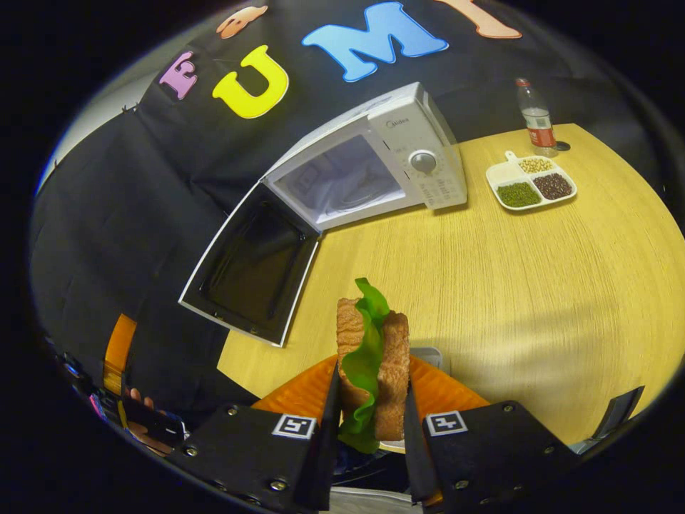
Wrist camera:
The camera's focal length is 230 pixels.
**How far away does point x=373, y=293 sit from the point where this was shot?**
133 mm.

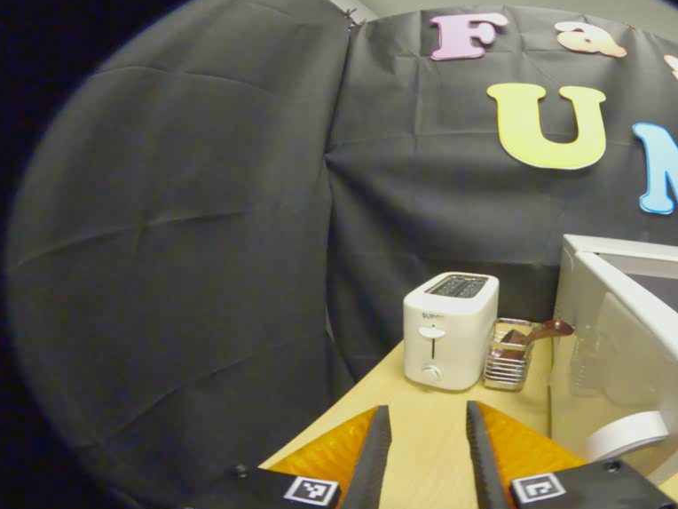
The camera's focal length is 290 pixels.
**How far away does point x=458, y=334 sit from the point where this was shot?**
380 mm.

